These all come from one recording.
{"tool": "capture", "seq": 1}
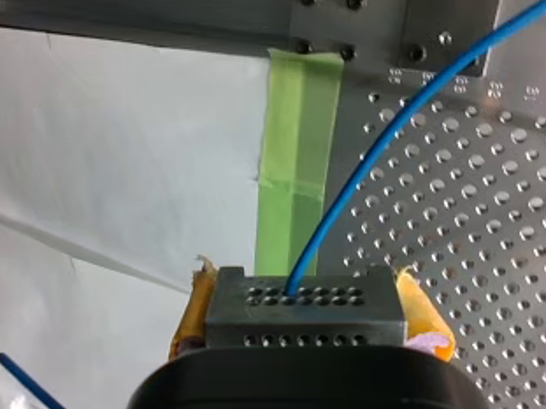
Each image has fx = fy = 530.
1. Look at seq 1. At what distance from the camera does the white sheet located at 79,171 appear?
459 mm
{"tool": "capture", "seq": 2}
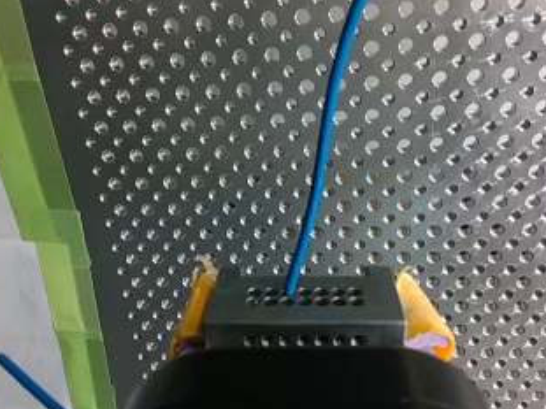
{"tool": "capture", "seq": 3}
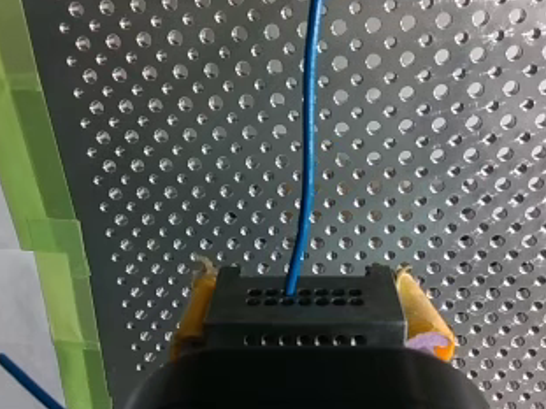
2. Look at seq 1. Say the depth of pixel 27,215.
504 mm
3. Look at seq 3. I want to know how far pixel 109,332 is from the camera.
426 mm
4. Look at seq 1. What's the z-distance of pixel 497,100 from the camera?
311 mm
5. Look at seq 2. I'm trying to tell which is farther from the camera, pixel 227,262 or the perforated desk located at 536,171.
pixel 227,262
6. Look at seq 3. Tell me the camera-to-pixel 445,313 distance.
373 mm
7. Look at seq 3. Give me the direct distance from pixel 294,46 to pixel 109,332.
265 mm
